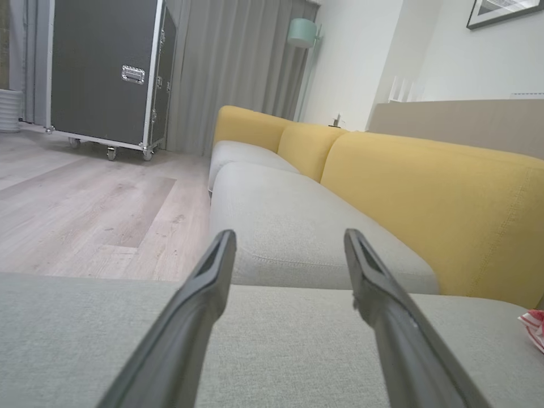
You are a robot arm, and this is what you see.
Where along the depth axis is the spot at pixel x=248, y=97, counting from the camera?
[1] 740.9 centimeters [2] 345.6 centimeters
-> [2]
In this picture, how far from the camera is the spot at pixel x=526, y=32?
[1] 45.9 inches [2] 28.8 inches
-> [1]
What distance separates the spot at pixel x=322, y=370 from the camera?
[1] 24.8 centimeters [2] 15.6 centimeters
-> [1]
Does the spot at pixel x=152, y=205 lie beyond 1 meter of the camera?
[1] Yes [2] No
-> [1]
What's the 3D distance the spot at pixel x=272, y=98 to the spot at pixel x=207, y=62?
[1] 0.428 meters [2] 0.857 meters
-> [2]
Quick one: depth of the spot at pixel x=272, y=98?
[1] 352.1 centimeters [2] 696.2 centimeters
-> [1]
